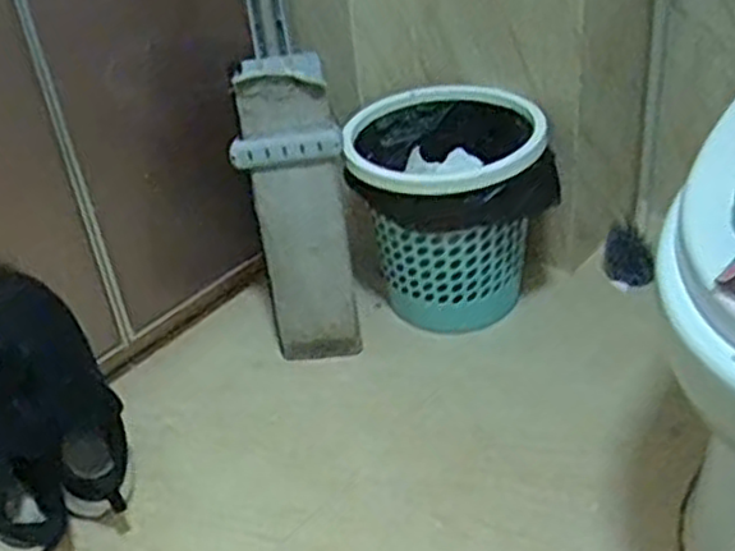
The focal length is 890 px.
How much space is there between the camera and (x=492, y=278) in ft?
3.90

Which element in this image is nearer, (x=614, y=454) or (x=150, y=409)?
(x=614, y=454)

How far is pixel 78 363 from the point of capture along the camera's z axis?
105.2 centimetres

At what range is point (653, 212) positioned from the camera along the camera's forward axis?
4.122 feet

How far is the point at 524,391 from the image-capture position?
1.18m

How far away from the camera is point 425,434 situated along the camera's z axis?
1.11 m

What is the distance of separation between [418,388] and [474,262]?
0.594 feet

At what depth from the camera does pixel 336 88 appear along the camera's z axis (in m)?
1.27

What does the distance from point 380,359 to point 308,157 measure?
0.29 meters

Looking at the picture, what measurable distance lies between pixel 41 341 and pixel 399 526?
1.513 feet

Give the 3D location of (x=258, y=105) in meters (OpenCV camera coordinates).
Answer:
(-0.133, -0.208, 1.098)

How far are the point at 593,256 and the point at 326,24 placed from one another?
498 millimetres

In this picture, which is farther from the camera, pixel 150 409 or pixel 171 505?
pixel 150 409

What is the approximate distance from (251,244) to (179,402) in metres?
0.23

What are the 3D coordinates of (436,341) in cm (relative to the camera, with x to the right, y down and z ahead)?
(9.6, 9.2, 123.1)

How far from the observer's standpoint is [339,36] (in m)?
1.21

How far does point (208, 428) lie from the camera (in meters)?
1.16

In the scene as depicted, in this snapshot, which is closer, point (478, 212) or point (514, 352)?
point (478, 212)

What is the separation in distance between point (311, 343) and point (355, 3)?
1.499 ft

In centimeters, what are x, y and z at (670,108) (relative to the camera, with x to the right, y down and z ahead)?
(42.7, -23.5, 124.8)

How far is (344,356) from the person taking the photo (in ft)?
4.04
